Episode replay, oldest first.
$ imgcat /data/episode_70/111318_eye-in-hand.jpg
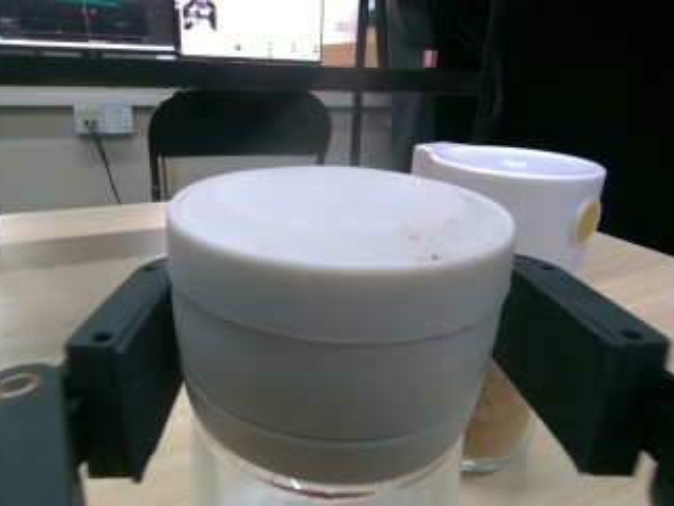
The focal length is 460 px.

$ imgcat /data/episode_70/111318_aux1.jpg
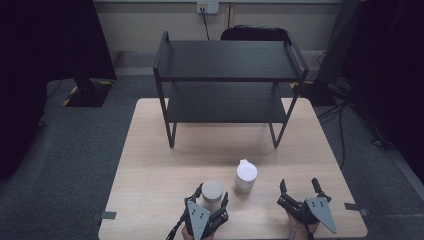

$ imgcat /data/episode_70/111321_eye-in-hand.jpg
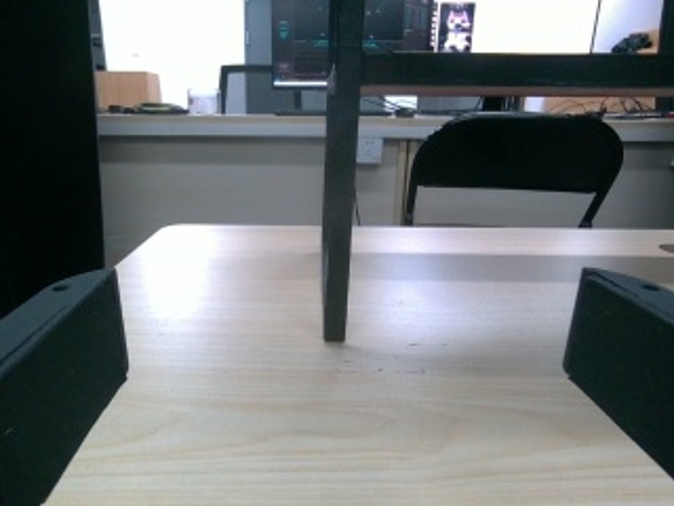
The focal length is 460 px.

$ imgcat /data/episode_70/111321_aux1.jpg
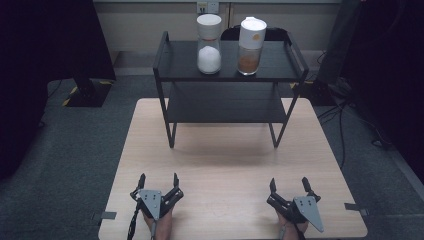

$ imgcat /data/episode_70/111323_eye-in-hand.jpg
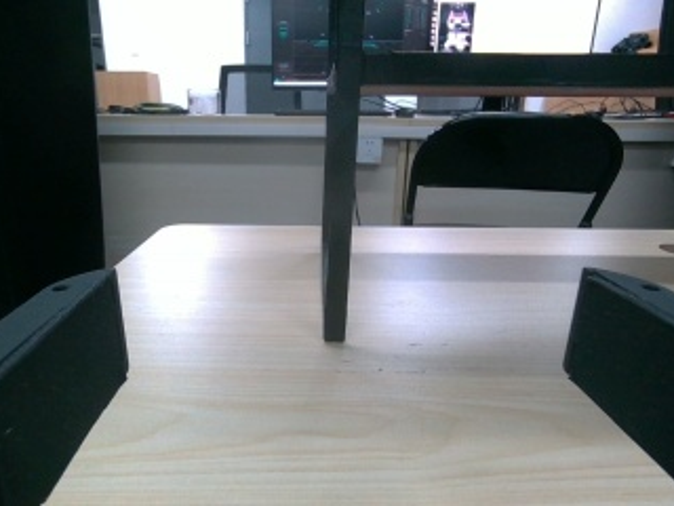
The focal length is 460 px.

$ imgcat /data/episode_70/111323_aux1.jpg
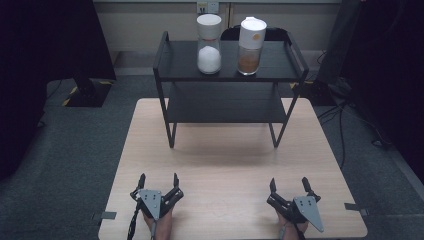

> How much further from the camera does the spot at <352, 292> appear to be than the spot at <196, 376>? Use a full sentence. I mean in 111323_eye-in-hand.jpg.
The depth gap between the spot at <196, 376> and the farther spot at <352, 292> is 0.4 feet.
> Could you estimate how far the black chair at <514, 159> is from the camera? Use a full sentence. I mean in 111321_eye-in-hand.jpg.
The black chair at <514, 159> appears at a camera distance of 3.3 feet.
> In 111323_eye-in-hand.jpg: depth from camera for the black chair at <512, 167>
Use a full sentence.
The black chair at <512, 167> is at a depth of 3.3 feet.
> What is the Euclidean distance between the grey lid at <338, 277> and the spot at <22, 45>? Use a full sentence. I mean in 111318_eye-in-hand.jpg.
Going straight from the grey lid at <338, 277> to the spot at <22, 45> covers 6.1 feet.
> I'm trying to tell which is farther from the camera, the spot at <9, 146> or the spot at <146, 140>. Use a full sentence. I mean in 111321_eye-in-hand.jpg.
Of the spot at <9, 146> and the spot at <146, 140>, the one sitting further away is the spot at <146, 140>.
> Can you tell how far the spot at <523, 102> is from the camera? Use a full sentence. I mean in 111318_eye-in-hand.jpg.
The spot at <523, 102> lies at roughly 4.9 feet from the camera.
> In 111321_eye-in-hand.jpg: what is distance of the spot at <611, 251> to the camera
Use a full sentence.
The photo places the spot at <611, 251> at a depth of 1.5 feet.
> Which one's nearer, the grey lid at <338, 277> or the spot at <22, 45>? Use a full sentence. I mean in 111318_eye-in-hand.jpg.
Between the grey lid at <338, 277> and the spot at <22, 45>, the lens is nearest to the grey lid at <338, 277>.
